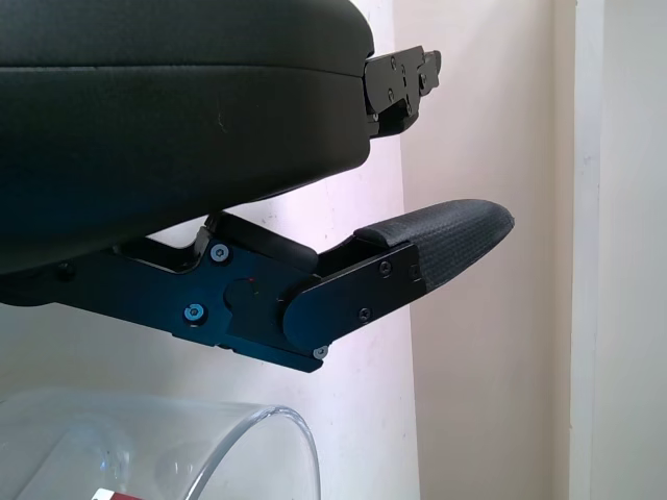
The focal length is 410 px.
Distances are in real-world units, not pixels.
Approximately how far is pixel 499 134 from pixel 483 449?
0.880 ft

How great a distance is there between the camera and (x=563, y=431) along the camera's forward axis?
0.304m

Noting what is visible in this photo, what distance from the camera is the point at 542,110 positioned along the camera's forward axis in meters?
0.283

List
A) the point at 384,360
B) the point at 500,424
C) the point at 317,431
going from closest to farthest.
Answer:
the point at 317,431
the point at 384,360
the point at 500,424

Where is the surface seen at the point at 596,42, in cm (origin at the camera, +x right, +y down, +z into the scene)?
(15.0, -11.6, 23.0)

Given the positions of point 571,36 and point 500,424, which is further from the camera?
point 500,424

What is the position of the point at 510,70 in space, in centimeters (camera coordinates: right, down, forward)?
(12.4, -12.3, 28.4)

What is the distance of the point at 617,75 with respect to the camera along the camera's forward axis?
0.273 meters

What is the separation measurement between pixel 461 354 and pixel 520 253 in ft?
0.324

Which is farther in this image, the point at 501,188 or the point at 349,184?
the point at 501,188

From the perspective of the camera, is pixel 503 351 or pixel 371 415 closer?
pixel 371 415

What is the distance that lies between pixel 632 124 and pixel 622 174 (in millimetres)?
34

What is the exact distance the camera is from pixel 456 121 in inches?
11.97

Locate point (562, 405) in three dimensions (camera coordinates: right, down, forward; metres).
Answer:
(0.171, 0.119, 0.302)

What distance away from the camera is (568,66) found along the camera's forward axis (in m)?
0.246

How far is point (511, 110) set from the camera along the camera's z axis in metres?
0.290

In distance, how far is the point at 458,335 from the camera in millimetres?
342

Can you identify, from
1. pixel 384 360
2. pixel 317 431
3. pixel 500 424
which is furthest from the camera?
pixel 500 424

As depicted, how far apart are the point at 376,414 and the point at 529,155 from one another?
20.7 cm

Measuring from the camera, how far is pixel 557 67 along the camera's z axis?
0.870 feet

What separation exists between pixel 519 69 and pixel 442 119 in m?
0.060

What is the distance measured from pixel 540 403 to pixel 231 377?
0.969 ft

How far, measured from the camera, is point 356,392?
21.9 centimetres
